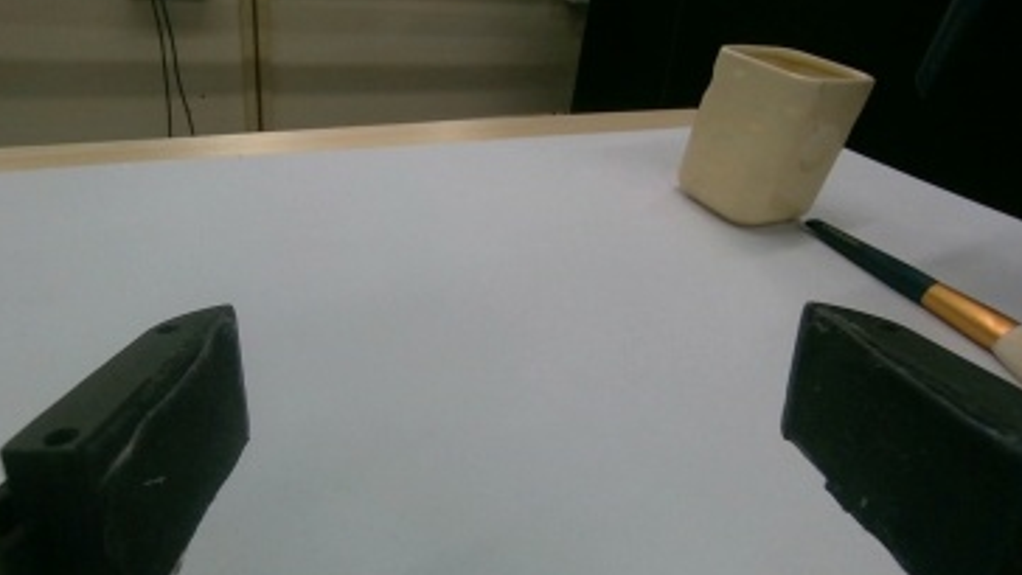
Sliding the large makeup brush located at (1012, 340) over to the cup located at (784, 99) would move it in the image in this vertical direction: up.
Measured against the cup located at (784, 99), the large makeup brush located at (1012, 340) falls to the right in the image.
